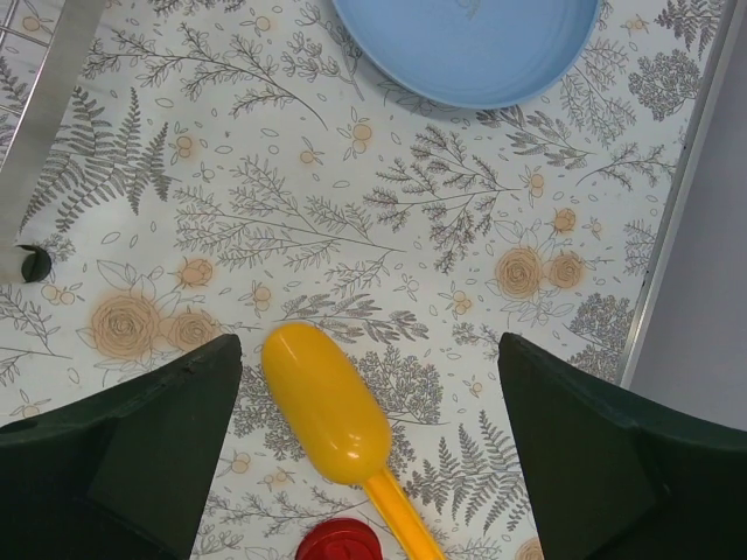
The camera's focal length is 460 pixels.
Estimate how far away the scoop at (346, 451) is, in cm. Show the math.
Physical size ≈ 5.5 cm
Opposite edges: (317, 469), (389, 427)
Size in the image = √((389 - 317)² + (469 - 427)²) = 83 px
Distance = focal length × physical size / size in the image = 460 × 5.5 / 83 = 30.5 cm
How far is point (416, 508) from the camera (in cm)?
34.7
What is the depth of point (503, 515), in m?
0.365
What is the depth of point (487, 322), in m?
0.348
